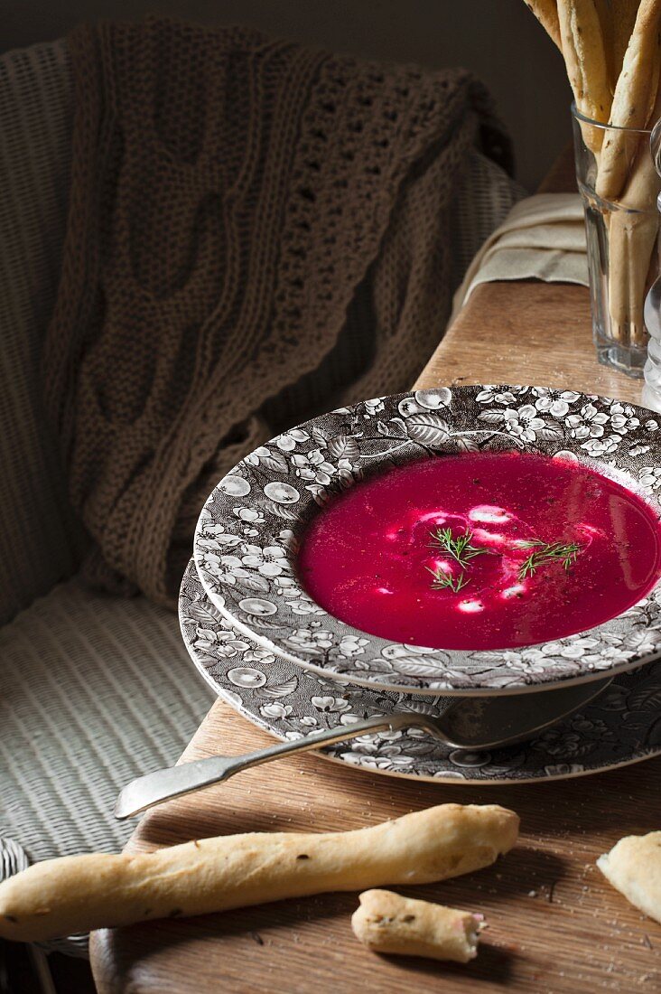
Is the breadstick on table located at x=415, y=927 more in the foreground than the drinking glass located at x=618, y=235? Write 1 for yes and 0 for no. 1
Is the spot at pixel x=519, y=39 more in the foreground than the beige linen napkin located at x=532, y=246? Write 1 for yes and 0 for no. 0
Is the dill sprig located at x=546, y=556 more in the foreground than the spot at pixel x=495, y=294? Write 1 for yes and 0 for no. 1
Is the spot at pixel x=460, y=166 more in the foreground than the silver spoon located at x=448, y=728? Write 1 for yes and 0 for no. 0
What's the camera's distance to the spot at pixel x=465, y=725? 63.5cm
